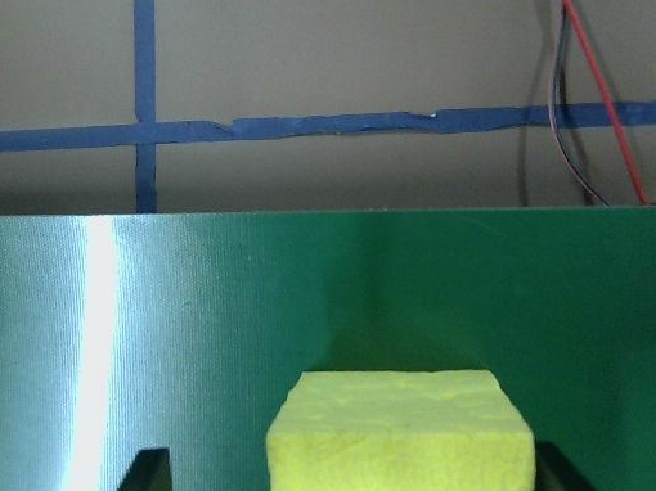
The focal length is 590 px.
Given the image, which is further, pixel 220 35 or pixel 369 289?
pixel 220 35

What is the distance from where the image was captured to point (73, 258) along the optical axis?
204 millimetres

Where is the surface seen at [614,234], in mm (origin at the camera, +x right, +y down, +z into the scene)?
(86, -3, 183)

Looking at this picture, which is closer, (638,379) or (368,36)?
(638,379)

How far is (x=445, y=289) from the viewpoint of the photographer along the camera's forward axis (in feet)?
0.622

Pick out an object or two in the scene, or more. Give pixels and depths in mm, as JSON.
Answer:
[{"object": "block", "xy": [398, 464], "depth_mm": 139}]

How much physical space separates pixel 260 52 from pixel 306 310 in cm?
13.1

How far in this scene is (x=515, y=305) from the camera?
0.614 ft

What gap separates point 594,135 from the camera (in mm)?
251

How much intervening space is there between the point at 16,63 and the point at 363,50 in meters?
0.166

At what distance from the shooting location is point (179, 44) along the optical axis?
0.269 meters

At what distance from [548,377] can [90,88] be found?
0.231 metres

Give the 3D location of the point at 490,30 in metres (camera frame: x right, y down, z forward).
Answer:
(0.069, -0.091, 0.254)

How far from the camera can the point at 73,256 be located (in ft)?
0.668

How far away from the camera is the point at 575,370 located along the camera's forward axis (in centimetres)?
18.5

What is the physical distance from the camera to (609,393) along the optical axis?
18.4cm

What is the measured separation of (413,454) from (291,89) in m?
0.176

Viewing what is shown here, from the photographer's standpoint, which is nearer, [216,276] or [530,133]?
[216,276]
